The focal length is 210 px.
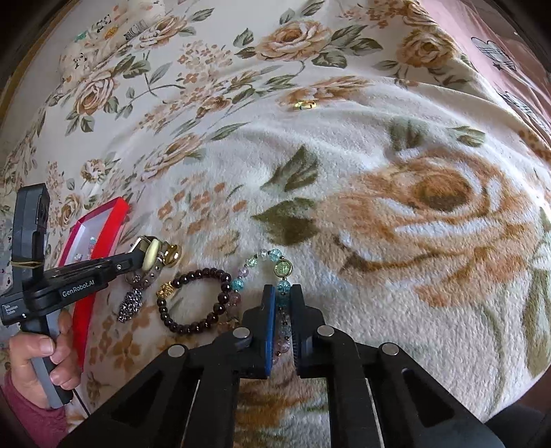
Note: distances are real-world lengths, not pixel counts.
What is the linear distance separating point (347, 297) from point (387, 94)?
0.268 m

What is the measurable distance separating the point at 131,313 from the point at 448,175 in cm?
29.4

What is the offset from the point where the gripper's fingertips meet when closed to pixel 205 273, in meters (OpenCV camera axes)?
(-0.055, -0.009, 0.017)

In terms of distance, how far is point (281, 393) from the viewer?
0.281 feet

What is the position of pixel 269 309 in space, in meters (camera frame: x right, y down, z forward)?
(-0.004, 0.031, 0.086)

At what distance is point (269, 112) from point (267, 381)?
303mm

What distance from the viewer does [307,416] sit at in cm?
7.5

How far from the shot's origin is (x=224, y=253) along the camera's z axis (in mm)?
153

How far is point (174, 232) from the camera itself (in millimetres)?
196

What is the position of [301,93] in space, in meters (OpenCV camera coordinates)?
(0.035, -0.222, 0.275)

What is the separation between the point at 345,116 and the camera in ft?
0.647

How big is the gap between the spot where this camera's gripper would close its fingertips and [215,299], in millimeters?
44

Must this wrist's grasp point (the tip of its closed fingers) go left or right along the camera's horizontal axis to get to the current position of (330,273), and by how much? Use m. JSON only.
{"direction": "right", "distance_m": 0.027}

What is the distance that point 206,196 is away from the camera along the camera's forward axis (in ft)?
0.662

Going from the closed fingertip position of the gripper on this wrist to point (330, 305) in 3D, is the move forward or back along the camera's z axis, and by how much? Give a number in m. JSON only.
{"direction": "back", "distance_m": 0.024}

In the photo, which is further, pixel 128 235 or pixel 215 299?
pixel 128 235

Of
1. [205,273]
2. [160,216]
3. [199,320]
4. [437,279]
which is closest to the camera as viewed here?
[437,279]

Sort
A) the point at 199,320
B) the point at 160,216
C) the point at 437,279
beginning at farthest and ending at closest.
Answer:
1. the point at 160,216
2. the point at 199,320
3. the point at 437,279

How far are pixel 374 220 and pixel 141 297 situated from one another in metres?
0.202

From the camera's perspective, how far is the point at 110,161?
0.437m

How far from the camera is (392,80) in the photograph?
0.805 ft

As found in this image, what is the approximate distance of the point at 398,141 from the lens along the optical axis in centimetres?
15.3

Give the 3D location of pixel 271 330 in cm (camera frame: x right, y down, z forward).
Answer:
(-0.3, 3.5, 7.4)

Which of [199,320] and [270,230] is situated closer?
[199,320]

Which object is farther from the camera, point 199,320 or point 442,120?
point 442,120

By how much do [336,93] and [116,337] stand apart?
0.396 metres

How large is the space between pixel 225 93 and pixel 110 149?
368 millimetres
